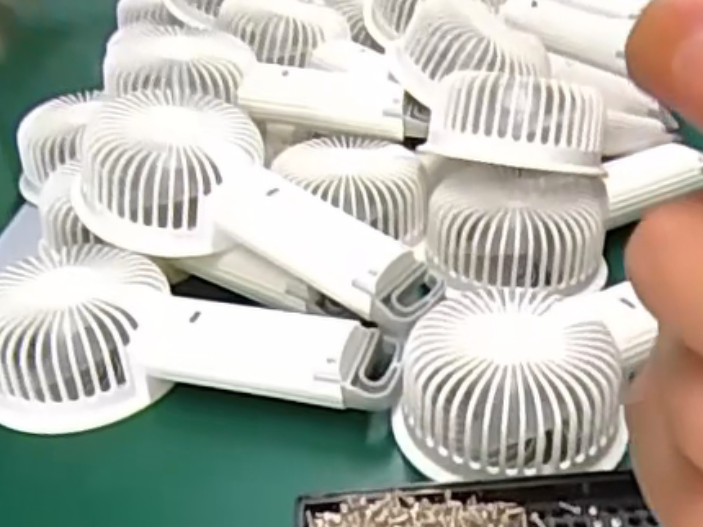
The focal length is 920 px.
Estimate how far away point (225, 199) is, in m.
0.392
